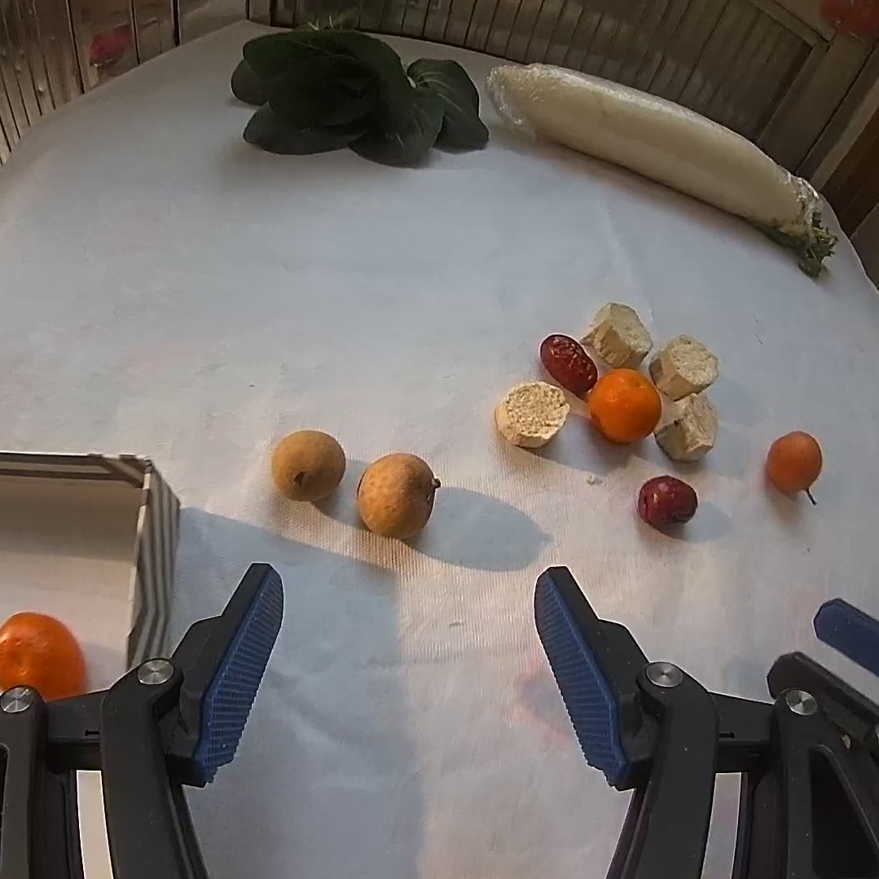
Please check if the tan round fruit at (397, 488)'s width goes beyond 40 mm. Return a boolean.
false
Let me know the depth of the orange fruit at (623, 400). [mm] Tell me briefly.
Maybe 191 mm.
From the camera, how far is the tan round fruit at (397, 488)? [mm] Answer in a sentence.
It's 158 mm away.
